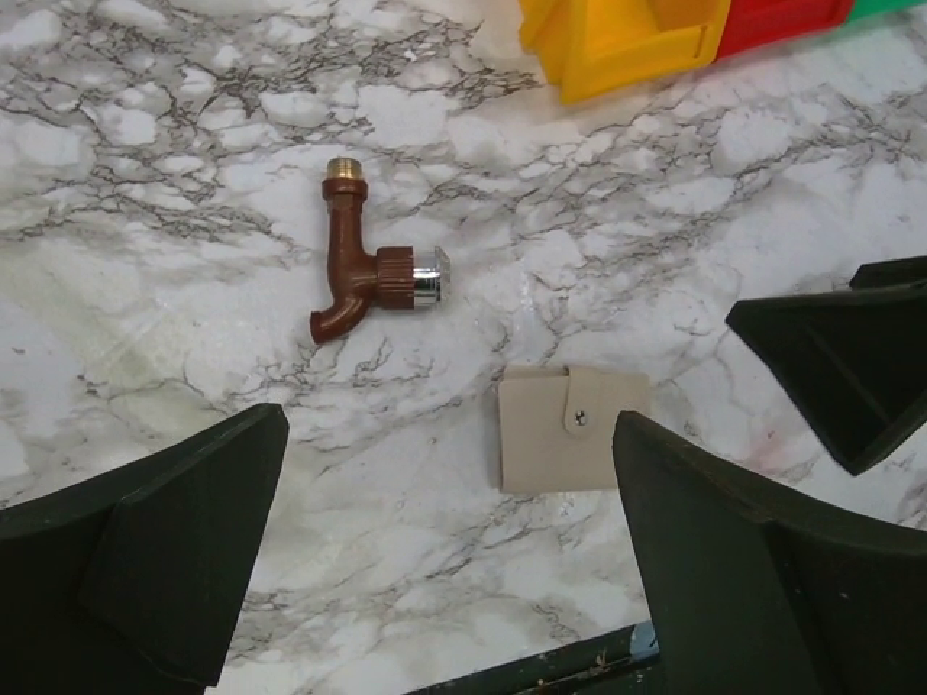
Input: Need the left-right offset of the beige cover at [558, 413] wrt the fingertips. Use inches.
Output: 2.5 in right, more or less.
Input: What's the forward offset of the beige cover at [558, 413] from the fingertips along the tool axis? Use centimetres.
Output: Still 11.9 cm.
